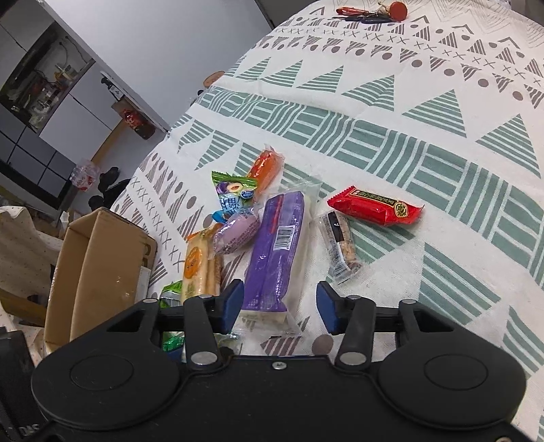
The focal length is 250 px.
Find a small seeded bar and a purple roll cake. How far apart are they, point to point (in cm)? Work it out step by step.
Small seeded bar: at (340, 251), depth ≈ 17.9 cm
Purple roll cake: at (275, 258), depth ≈ 19.3 cm
Offset in the image plane ≈ 4.7 cm
Depth offset = 19.3 − 17.9 = 1.4 cm
Total distance = √(offset in the image plane² + depth offset²) = √(4.7² + 1.4²) = 4.9 cm
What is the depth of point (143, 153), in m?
1.532
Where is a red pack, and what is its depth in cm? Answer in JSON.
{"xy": [374, 207], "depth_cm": 17.9}
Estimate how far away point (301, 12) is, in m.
0.467
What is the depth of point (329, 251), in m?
0.201
